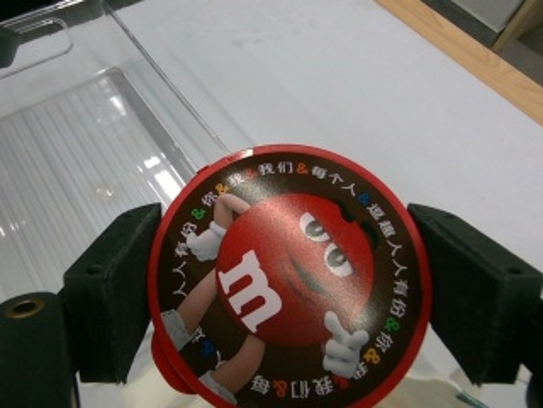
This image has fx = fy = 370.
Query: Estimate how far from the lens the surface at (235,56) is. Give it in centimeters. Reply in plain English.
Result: The camera sees the surface at (235,56) at a depth of 38 cm.
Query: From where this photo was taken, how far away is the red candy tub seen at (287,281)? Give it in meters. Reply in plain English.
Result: In this image, the depth of the red candy tub seen at (287,281) is roughly 0.07 m.
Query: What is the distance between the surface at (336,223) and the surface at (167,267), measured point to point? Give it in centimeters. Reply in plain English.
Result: The segment joining the surface at (336,223) and the surface at (167,267) has a length of 4 cm.
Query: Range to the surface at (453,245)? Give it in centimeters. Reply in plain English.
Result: From the lens, the surface at (453,245) is about 7 cm away.
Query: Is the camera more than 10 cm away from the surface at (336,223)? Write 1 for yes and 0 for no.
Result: 0
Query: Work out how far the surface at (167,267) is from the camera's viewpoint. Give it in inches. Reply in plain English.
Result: The range from the camera to the surface at (167,267) is 3 in.
